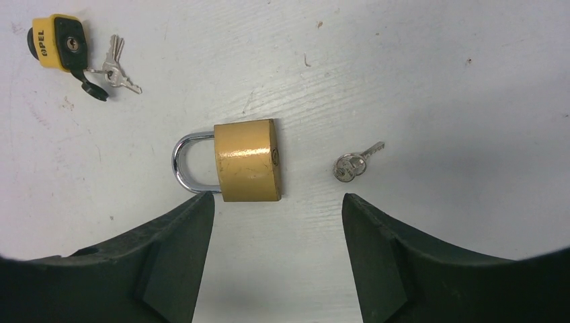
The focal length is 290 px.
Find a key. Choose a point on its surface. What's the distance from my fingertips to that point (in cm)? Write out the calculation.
Where the fingertips would meet: pixel (277, 197), depth ≈ 14.9 cm
Key: pixel (349, 168), depth ≈ 22.7 cm
Ahead = object depth - fingertip depth = 22.7 - 14.9 = 7.8 cm
Right of the fingertips ≈ 5.4 cm
Down from the fingertips ≈ -1.2 cm
Total distance = √(ahead² + right² + down²) = √(7.8² + 5.4² + (-1.2)²) = 9.6 cm
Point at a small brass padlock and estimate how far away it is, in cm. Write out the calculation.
Pixel: (246, 149)
Edge pixels: (222, 124), (229, 201)
Size in the image = √((229 - 222)² + (201 - 124)²) = 77 px
Real size ≈ 6.4 cm
Distance = focal length · real size / size in the image = 290 · 6.4 / 77 = 24.1 cm
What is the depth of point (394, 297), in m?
0.080
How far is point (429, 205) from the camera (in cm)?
21.6
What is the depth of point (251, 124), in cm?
22.7
